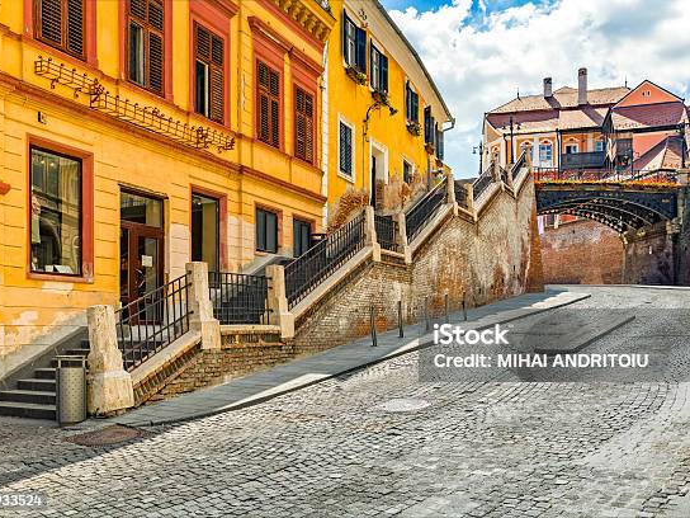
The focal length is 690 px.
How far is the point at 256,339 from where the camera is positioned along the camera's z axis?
13.1 meters

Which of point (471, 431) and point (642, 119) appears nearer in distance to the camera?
point (471, 431)

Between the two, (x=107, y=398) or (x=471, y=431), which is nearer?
(x=471, y=431)

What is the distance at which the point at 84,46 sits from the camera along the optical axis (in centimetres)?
1289

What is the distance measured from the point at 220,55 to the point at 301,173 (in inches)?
188

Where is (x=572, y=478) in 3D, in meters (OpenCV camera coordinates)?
(2.08, 2.00, 6.25)

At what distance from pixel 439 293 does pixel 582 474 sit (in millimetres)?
15624

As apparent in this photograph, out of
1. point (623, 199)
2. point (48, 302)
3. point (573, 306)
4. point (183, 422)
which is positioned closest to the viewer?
point (183, 422)

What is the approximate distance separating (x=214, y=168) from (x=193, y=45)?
9.46 feet

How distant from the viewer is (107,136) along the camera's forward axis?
13331mm

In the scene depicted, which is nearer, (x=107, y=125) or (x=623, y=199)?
(x=107, y=125)

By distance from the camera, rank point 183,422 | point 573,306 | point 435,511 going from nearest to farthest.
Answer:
point 435,511, point 183,422, point 573,306

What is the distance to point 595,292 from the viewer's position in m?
31.7

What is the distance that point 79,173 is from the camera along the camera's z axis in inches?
508

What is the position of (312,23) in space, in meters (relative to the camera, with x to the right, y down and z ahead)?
(-1.00, -7.28, 21.19)

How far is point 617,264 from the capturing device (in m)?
56.2

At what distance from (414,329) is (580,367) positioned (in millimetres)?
6652

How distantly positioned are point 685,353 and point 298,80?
1310 centimetres

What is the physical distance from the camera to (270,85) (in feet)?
62.8

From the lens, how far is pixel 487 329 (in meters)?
18.3

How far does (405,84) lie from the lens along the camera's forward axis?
102 ft

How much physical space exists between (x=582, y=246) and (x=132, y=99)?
51.6 meters

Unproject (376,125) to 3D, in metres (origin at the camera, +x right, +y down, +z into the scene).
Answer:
(1.23, -5.27, 26.99)
